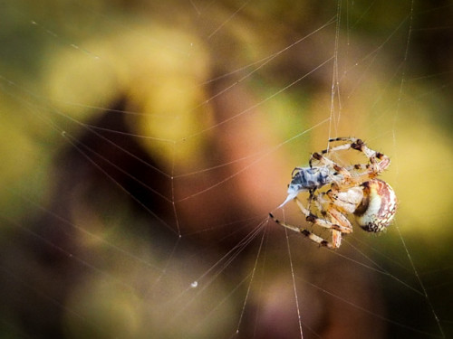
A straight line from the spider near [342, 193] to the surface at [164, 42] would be 4.1 centimetres long.
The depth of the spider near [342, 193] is 11.1 centimetres.
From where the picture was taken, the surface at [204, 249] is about 12.8 centimetres away.
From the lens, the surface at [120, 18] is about 12.0 centimetres away.
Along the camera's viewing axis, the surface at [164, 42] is 12.3 centimetres out.
